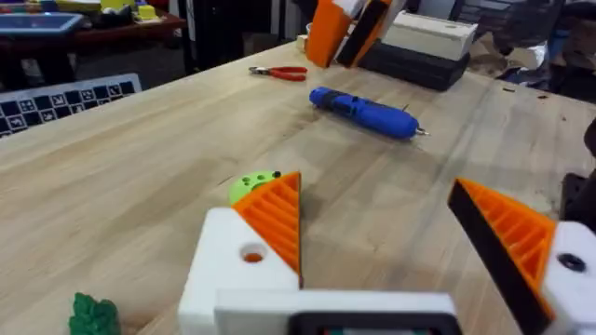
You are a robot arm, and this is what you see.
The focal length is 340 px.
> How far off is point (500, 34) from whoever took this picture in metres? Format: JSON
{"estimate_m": 1.256}
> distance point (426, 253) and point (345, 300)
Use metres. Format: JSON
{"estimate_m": 0.307}
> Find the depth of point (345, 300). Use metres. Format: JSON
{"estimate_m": 0.101}
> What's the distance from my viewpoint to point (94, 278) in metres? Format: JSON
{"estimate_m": 0.322}
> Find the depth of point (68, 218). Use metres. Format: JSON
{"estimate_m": 0.381}
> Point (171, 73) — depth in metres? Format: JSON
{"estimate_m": 3.110}
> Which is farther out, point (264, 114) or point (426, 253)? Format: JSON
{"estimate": "point (264, 114)"}
